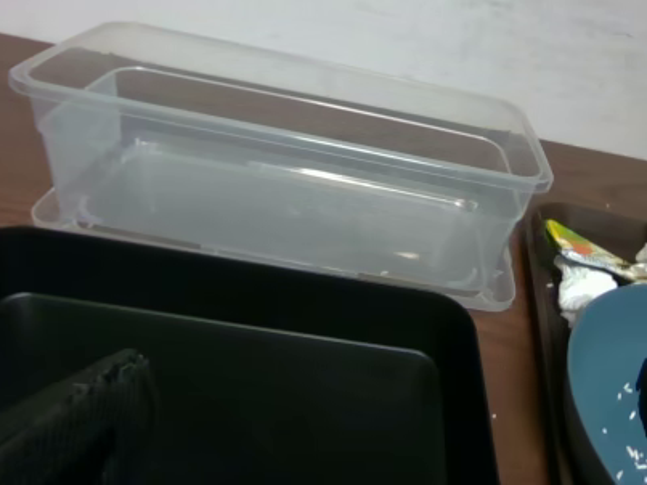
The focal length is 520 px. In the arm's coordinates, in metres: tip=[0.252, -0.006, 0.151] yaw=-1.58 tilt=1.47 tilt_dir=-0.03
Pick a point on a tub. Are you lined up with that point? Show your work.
Tub: at (283, 166)
Going straight down, the gripper lands: below the image
Gap right in the image ≈ -0.051 m
Gap up in the image ≈ 0.211 m
Image right, in the arm's axes = (cos(yaw), sin(yaw)) = (cos(-1.58), sin(-1.58)) = (-0.009, -1.000)
Image up, in the arm's axes = (-sin(yaw), cos(yaw)) = (1.000, -0.009)
Move = gap right × image right + gap up × image up = -0.051 × (-0.009, -1.000) + 0.211 × (1.000, -0.009) = (0.211, 0.049) m
Goal = tip + move = (0.252, -0.006) + (0.211, 0.049) = (0.463, 0.043) m
Length of the move = √(0.211² + 0.049²) = 0.217 m
Lined up (within 0.02 m)? 0.217 ≥ 0.02, so no
